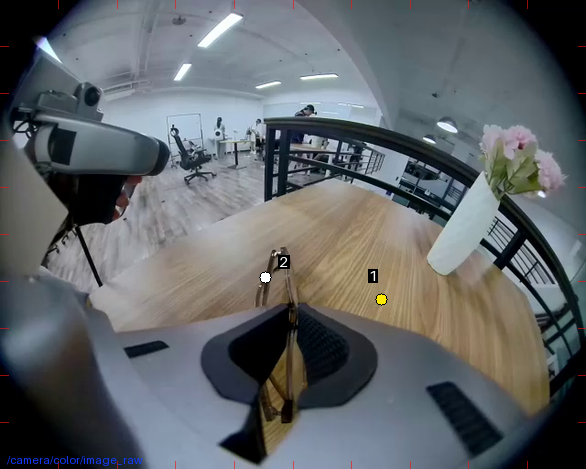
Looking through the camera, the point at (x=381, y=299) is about 15.3 centimetres away.
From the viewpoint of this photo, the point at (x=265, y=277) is 16.5 centimetres away.
